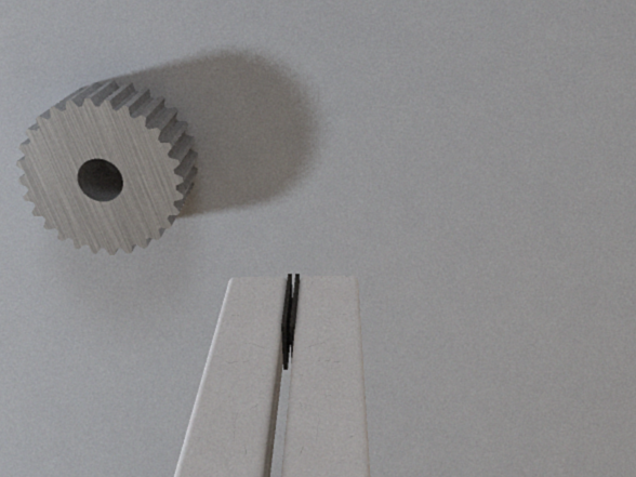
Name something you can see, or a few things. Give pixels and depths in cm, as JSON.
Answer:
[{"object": "gear", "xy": [92, 185], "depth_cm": 20.6}]

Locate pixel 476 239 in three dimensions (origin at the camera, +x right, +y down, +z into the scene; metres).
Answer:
(0.049, 0.000, 0.225)

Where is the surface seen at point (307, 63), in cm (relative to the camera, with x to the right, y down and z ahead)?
(-0.3, -4.9, 20.5)

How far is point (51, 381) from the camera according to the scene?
9.97 inches

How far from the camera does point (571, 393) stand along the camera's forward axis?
0.248m

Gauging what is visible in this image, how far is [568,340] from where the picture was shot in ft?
0.784

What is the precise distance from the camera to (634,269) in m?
0.228

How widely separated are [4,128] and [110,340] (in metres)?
0.076

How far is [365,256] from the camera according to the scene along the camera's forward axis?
229mm

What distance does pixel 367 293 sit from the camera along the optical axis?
23.5cm

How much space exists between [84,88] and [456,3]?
0.108 metres

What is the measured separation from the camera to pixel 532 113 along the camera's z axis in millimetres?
208

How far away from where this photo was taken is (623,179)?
8.48 inches

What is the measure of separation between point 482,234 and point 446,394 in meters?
0.061
